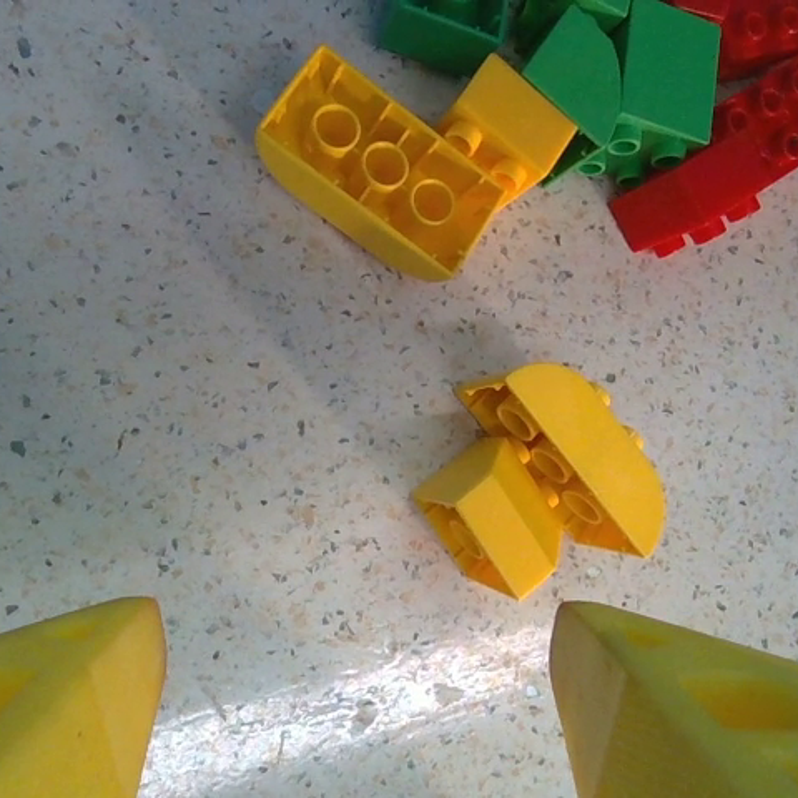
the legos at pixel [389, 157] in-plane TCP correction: right by 0.008m and up by 0.052m
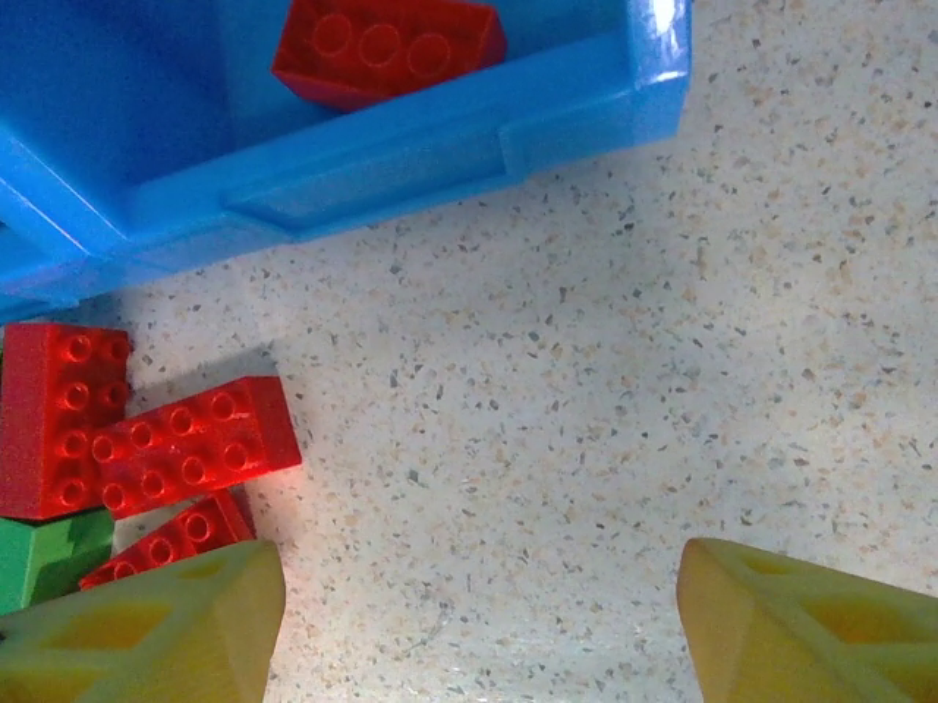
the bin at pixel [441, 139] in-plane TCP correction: left by 0.008m and up by 0.059m
